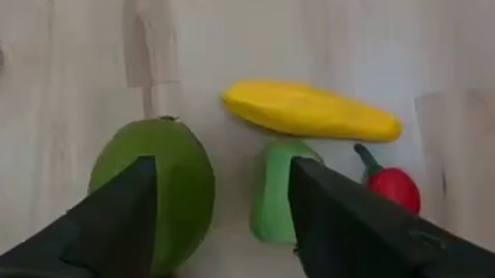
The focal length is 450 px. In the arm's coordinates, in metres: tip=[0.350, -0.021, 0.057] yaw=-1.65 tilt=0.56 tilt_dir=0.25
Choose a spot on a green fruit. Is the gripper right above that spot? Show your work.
Green fruit: at (159, 139)
Going straight down, the gripper lands at: (244, 175)
Gap right in the image: about -0.024 m
Gap up in the image: about 0.011 m
Image right, in the arm's axes = (cos(yaw), sin(yaw)) = (cos(-1.65), sin(-1.65)) = (-0.079, -0.997)
Image up, in the arm's axes = (-sin(yaw), cos(yaw)) = (0.997, -0.079)
Move = gap right * image right + gap up * image up = -0.024 * (-0.079, -0.997) + 0.011 * (0.997, -0.079) = (0.013, 0.023) m
Target = tip + move = (0.350, -0.021) + (0.013, 0.023) = (0.363, 0.002) m
Length of the move = sqrt(0.013^2 + 0.023^2) = 0.026 m
Lined up (within 0.02 m)? 0.026 >= 0.02, so no
